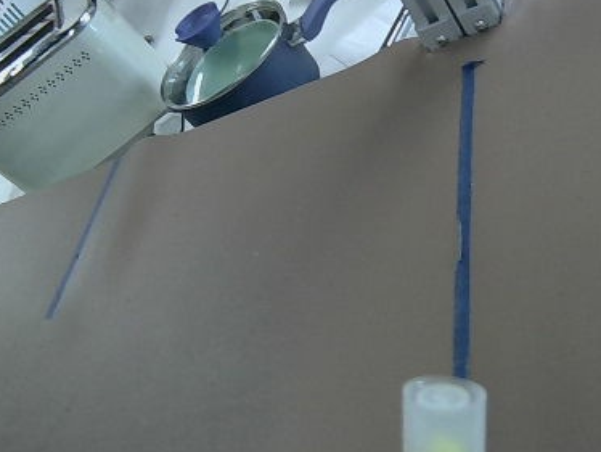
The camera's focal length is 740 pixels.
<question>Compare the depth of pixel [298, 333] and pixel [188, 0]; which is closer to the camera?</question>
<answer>pixel [298, 333]</answer>
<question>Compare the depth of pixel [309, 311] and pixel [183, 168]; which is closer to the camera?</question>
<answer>pixel [309, 311]</answer>
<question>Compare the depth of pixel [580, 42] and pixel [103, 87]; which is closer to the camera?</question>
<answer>pixel [580, 42]</answer>
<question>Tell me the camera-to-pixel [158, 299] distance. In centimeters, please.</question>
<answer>59.8</answer>
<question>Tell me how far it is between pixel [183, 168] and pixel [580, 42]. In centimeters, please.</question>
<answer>37.3</answer>
